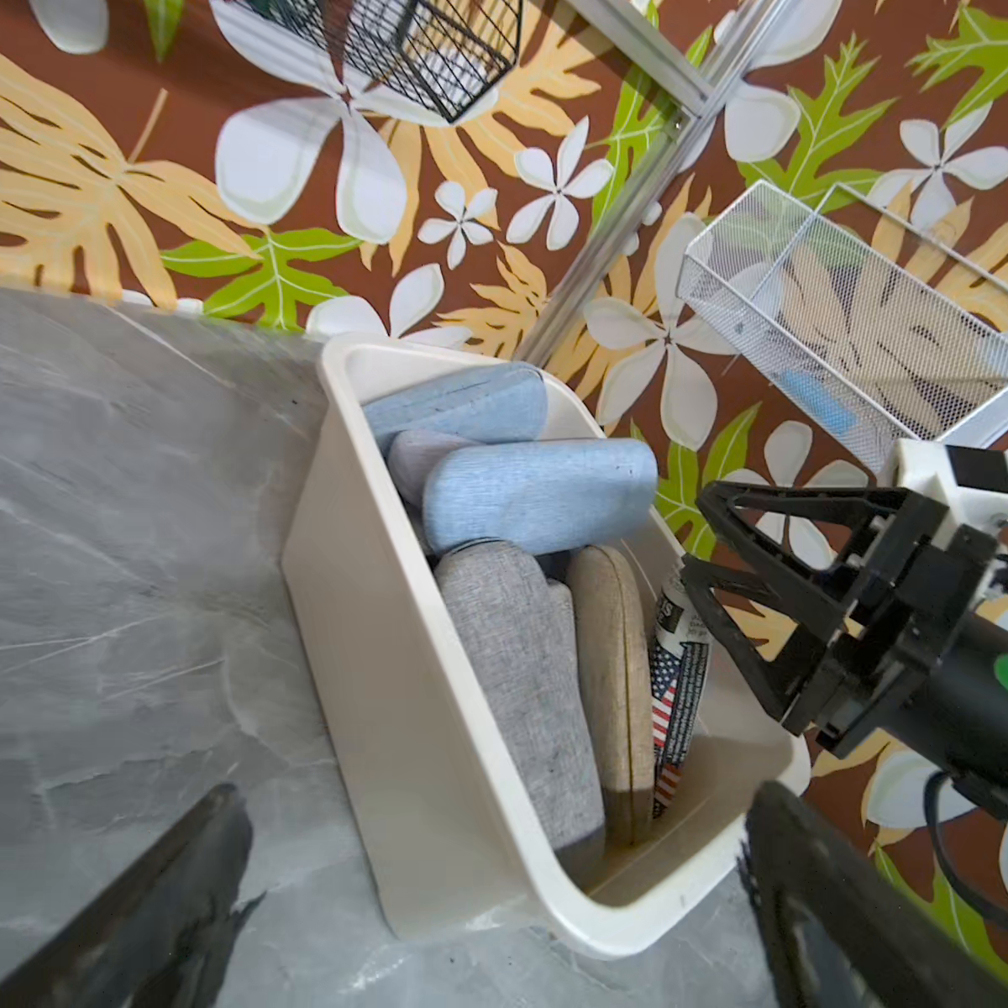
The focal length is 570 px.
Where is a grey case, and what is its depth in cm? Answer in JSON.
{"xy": [522, 664], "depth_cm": 25.9}
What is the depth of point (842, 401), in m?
0.462
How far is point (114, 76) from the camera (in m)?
0.415
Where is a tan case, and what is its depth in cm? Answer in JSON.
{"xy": [611, 664], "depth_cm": 30.5}
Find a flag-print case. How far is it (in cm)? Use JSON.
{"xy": [674, 690], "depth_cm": 33.3}
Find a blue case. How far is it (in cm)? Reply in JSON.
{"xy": [541, 506], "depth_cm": 30.3}
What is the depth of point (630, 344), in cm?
75.1
